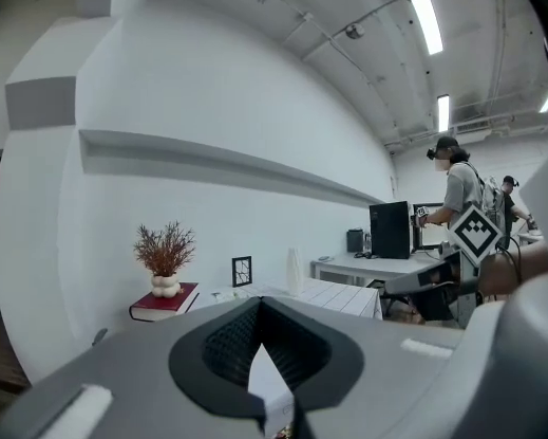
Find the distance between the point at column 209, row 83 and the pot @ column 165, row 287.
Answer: Approximately 109.3 cm.
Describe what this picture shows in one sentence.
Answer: A wide-angle view from a gripper shows a white-walled room with a plant on a red book, white tables with equipment, and people wearing headgear on the right.
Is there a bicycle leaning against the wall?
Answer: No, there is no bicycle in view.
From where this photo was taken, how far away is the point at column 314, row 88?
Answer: Approximately 154.5 cm.
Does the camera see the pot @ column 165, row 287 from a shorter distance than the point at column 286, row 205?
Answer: Yes.
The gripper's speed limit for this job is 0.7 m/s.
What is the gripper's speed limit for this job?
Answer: The gripper's speed limit is 0.7 m/s.
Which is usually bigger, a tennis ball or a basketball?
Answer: A basketball is usually bigger than a tennis ball.
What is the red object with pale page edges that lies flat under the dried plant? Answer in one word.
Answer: Book
